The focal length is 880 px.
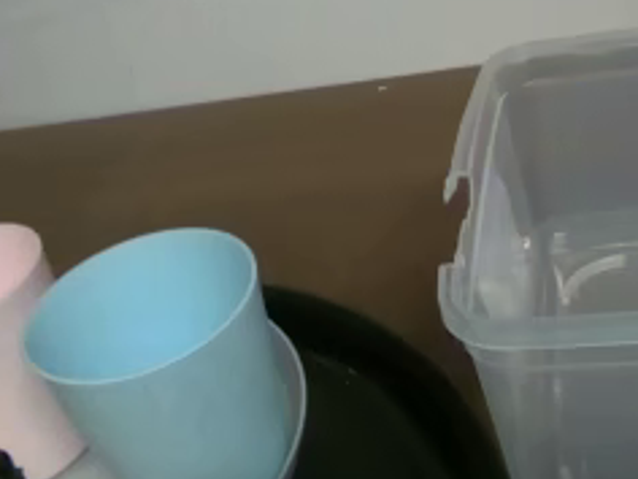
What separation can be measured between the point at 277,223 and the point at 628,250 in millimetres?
196

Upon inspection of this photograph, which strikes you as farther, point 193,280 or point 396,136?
point 396,136

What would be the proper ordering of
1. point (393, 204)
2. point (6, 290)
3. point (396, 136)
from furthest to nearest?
point (396, 136), point (393, 204), point (6, 290)

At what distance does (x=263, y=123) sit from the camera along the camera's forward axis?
61.4cm

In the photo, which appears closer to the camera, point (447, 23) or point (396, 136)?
point (396, 136)

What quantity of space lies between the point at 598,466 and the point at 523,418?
0.034m

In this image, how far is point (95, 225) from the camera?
54.7cm

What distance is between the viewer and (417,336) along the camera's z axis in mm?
380

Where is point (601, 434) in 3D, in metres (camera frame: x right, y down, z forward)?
(0.080, 0.055, 0.245)

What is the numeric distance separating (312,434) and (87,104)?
1.460 ft

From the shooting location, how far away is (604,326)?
0.214 meters

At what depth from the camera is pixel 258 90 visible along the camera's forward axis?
66.9 cm

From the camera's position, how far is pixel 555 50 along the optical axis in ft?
1.127

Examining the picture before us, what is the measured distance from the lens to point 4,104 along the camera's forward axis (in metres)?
0.728

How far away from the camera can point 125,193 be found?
1.884ft

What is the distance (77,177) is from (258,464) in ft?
1.179

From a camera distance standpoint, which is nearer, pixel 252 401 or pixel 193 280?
pixel 252 401

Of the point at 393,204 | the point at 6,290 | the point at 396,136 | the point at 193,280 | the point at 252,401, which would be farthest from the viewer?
the point at 396,136

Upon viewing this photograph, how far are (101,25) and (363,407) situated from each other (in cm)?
42.9

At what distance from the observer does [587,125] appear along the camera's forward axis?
1.177 ft

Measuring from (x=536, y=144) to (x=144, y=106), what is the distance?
1.347 feet

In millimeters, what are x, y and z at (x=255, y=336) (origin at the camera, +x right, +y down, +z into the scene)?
(-19, 30, 285)

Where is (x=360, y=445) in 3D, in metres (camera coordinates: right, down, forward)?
(0.017, 0.076, 0.332)
